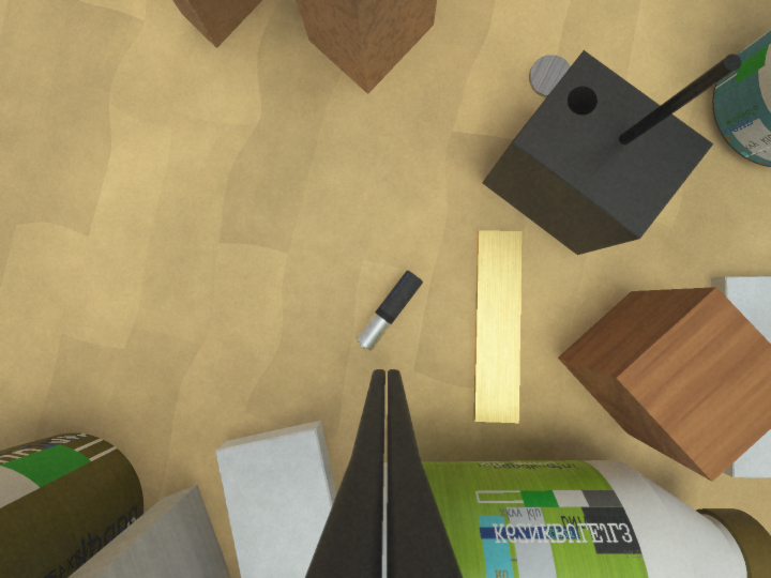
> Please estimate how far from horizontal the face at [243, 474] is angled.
Roughly 0 degrees.
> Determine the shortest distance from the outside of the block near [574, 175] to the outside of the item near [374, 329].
Roughly 6.0 cm.
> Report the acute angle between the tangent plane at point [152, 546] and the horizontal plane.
Roughly 90 degrees.
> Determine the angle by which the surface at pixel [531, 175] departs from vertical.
Roughly 0 degrees.
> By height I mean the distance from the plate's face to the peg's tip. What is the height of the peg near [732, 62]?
Roughly 4.6 cm.
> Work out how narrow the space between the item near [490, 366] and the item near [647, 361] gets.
Roughly 2.0 cm.
